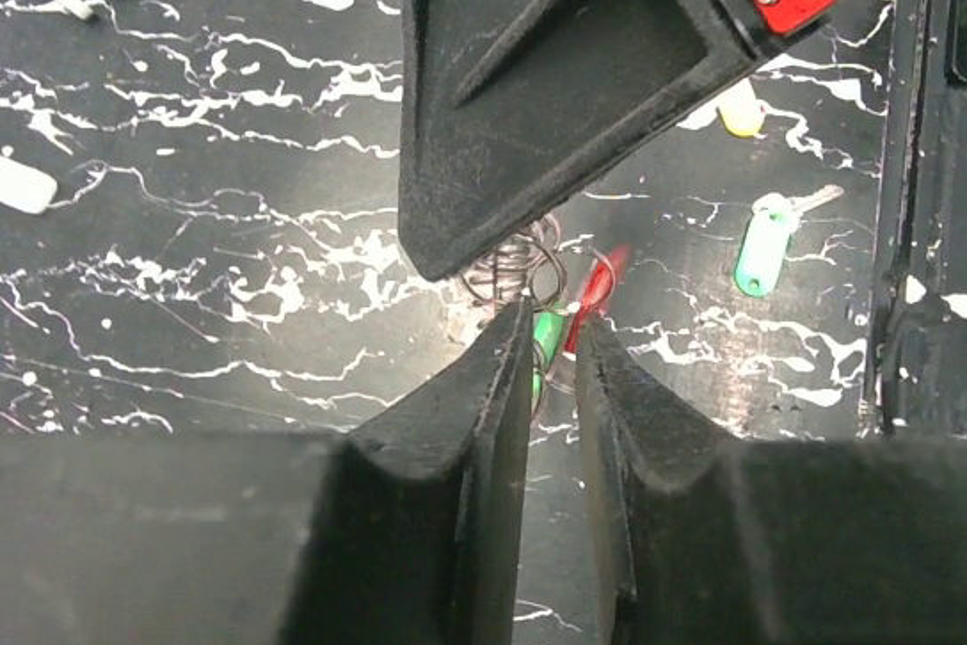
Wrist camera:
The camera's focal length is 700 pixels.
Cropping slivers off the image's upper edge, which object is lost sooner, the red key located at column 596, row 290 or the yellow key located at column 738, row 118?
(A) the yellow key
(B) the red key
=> A
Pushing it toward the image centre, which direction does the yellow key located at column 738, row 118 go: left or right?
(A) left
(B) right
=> A
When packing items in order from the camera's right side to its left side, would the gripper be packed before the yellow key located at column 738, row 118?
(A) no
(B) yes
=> A
